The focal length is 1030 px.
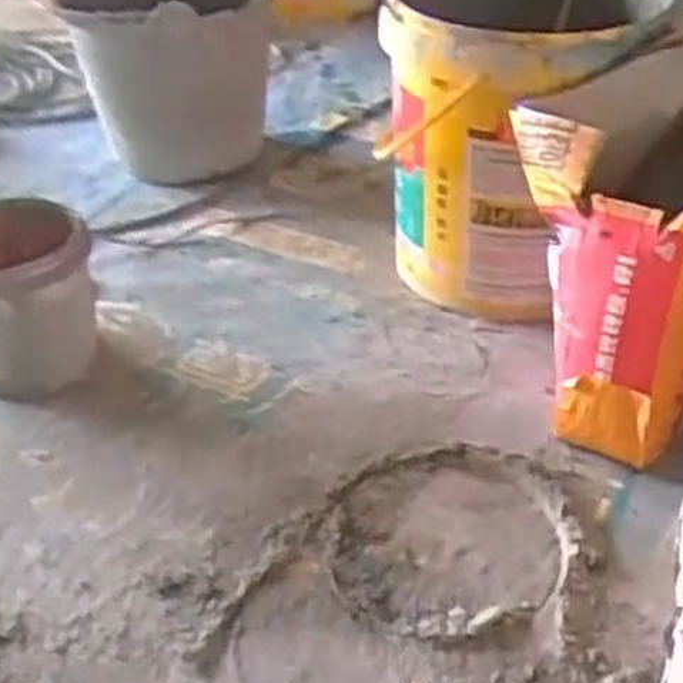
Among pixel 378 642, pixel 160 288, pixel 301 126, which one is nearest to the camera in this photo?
pixel 378 642

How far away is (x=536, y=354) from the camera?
1.125m

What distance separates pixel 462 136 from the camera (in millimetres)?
1011

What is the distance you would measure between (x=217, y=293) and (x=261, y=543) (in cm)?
39.0

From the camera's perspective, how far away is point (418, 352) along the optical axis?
1.105 metres

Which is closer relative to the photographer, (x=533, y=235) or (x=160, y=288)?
(x=533, y=235)

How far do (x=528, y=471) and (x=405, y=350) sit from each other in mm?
225

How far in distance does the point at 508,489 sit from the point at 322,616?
0.717 ft

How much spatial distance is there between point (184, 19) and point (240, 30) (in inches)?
2.55

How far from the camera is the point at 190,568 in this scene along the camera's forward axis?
87.6cm

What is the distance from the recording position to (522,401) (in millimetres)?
1054

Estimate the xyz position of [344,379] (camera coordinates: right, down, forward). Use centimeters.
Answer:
(0.3, 4.1, 108.1)

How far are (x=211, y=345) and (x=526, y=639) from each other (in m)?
0.488

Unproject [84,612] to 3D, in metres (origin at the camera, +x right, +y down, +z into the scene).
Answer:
(-0.212, 0.224, 0.848)

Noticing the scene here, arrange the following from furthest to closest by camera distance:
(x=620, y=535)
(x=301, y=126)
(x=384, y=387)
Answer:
(x=301, y=126) > (x=384, y=387) > (x=620, y=535)

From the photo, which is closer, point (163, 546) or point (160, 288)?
point (163, 546)

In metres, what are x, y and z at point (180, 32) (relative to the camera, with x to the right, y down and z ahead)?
(-0.188, -0.361, 1.206)

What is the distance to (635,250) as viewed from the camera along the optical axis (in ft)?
2.823

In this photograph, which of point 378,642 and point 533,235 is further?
point 533,235

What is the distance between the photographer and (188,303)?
118.5cm

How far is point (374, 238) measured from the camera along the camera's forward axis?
1.276m

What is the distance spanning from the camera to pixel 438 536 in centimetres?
91.2

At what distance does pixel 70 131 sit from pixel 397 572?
0.894 meters
